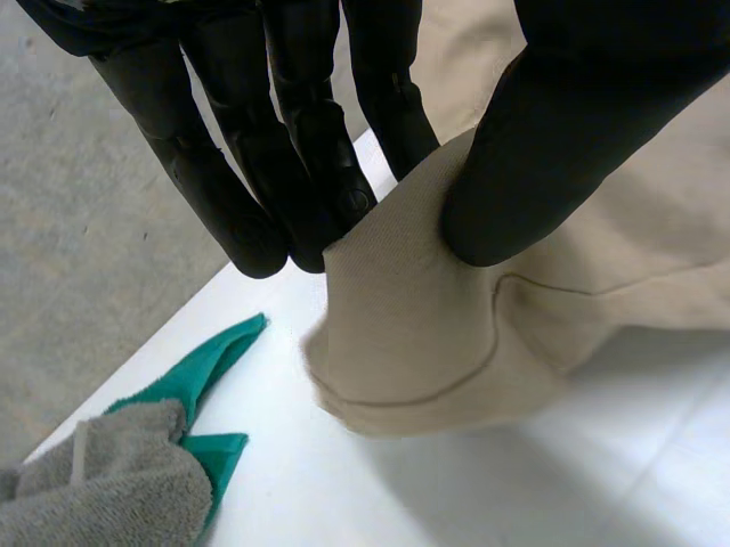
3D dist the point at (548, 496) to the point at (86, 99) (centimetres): 56.8
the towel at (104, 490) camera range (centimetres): 26.8
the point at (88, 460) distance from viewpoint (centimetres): 30.6
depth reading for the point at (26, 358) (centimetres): 53.2
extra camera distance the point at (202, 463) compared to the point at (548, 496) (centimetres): 13.2
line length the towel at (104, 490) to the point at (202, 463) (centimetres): 7.4
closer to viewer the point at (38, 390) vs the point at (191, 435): point at (191, 435)
